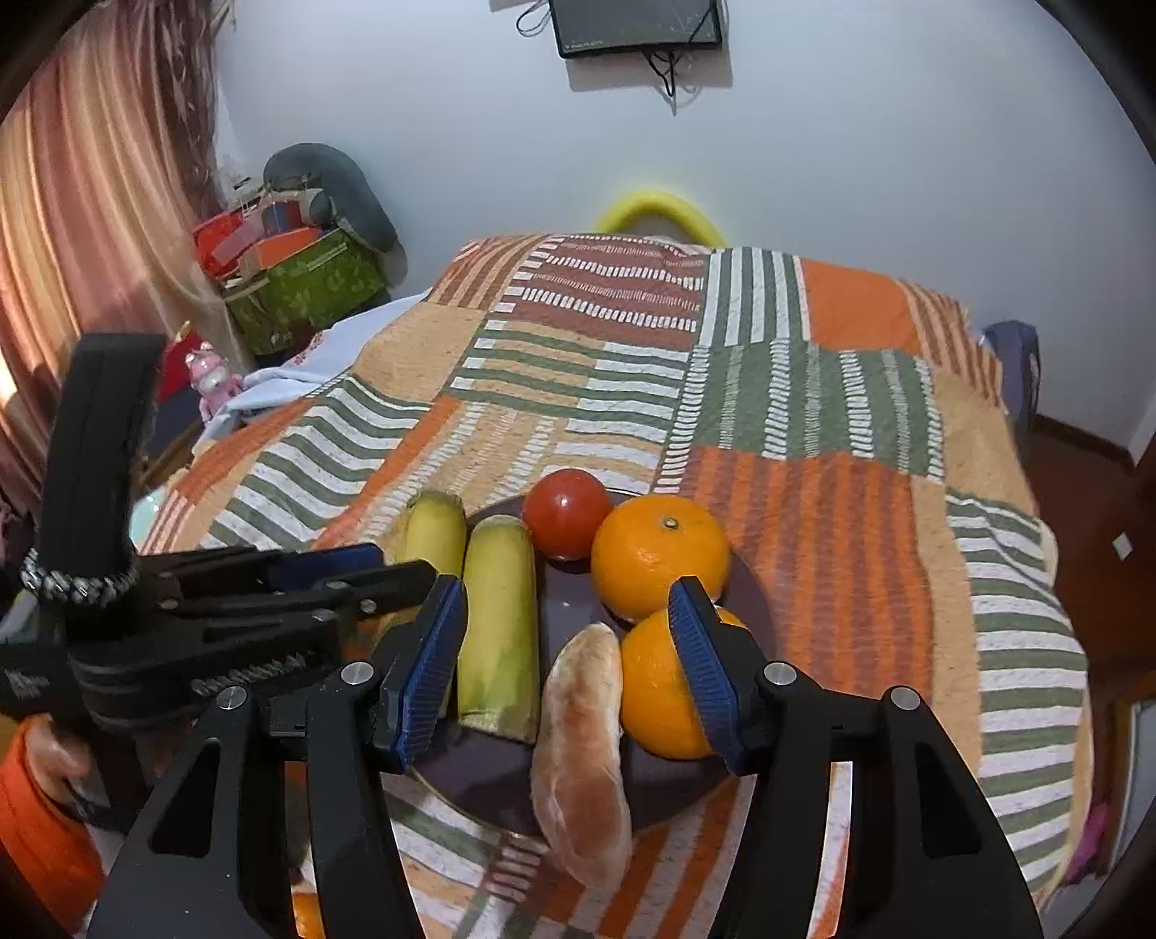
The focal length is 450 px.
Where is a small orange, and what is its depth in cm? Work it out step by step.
Position in the image: (656, 539)
Edges: (590, 571), (725, 535)
Apparent span = √((725 − 590)² + (571 − 535)²) = 140 px
Real span ≈ 6.6 cm
Depth = focal length × real span ÷ apparent span = 450 × 6.6 ÷ 140 = 21.2 cm
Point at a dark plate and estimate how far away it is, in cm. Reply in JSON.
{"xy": [475, 771], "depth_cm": 15.8}
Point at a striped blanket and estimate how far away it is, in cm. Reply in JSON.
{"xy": [829, 409], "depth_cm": 28.4}
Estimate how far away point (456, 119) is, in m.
0.958
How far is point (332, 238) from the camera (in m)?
1.197
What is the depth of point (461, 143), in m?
1.018
